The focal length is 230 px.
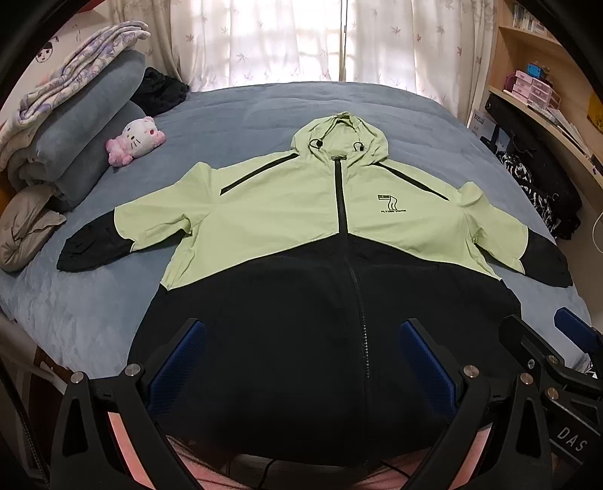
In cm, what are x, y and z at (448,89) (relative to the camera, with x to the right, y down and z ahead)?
(87.6, -95.5, 89.3)

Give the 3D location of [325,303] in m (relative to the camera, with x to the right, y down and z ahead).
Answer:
(0.029, 0.062, 0.269)

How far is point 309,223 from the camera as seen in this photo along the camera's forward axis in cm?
39.2

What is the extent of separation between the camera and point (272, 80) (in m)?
1.104

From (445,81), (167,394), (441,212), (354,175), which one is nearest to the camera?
(167,394)

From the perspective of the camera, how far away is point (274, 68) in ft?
3.402

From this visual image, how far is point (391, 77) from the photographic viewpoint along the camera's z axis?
1019 millimetres

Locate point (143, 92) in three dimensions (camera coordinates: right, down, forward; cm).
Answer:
(-85.0, -85.7, 79.5)

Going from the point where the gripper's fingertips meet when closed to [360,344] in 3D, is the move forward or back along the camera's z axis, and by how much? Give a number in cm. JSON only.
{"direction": "forward", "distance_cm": 9.6}

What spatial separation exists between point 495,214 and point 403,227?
30.2cm

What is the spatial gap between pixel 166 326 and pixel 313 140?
1.763 feet

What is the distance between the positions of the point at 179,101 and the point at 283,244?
1.217 meters

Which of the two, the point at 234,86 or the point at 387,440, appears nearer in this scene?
the point at 387,440

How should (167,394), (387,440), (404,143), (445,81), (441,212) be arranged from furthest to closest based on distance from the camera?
(445,81), (404,143), (441,212), (387,440), (167,394)

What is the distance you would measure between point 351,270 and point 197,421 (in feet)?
0.879

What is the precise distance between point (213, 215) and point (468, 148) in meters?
0.868

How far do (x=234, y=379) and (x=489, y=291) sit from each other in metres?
0.365

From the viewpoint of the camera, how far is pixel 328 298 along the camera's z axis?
0.272 m

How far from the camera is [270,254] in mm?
349

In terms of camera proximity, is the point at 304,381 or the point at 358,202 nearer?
the point at 304,381

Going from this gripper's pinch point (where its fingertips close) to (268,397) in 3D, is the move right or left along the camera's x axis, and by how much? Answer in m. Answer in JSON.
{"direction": "left", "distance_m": 0.034}

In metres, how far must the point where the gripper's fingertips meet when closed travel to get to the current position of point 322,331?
0.132

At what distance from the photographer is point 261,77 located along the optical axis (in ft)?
3.545

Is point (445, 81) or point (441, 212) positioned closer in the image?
point (441, 212)

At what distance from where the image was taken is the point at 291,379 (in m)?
0.215

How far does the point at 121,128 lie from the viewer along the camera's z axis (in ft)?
2.021

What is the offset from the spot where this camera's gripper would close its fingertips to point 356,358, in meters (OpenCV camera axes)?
(0.059, 0.077, 0.087)
